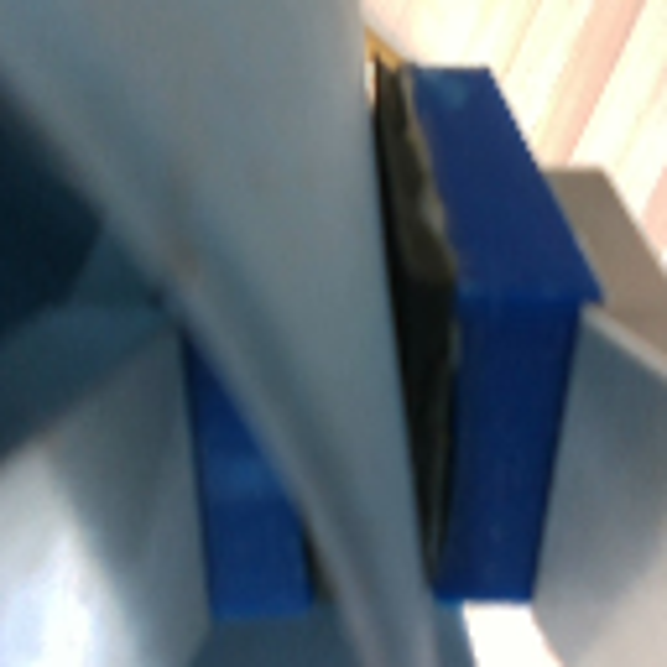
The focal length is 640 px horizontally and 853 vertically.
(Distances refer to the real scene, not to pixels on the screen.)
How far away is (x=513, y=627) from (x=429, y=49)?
348 mm

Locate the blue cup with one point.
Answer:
[497,341]

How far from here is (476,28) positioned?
0.42m

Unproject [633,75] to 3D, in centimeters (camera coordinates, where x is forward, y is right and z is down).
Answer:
(44.9, 20.7, -13.3)

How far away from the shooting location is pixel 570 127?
44.7 centimetres

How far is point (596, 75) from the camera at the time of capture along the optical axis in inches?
17.47

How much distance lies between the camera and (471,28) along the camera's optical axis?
419mm

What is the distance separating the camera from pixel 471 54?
0.42 metres

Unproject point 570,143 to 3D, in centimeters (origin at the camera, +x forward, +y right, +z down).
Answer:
(44.9, 16.4, -9.8)

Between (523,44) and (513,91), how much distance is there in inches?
0.90

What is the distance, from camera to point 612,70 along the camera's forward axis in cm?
44.5

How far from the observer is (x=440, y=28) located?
41.5 cm

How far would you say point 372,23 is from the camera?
40.6 centimetres
